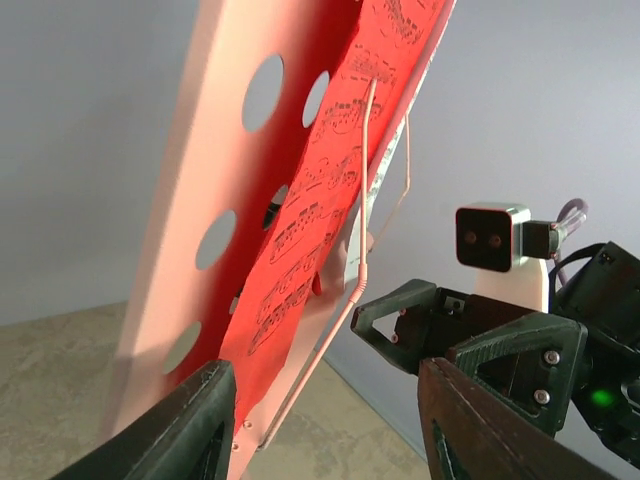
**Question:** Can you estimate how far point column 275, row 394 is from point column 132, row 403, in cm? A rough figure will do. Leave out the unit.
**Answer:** 10

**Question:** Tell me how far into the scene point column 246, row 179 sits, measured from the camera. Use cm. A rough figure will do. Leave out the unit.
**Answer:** 11

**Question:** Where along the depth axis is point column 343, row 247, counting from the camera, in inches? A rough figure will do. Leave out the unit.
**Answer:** 12

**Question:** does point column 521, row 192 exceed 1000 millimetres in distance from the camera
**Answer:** No

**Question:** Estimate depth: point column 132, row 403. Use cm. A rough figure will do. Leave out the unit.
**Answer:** 11

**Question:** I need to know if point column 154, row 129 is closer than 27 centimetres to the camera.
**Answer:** No

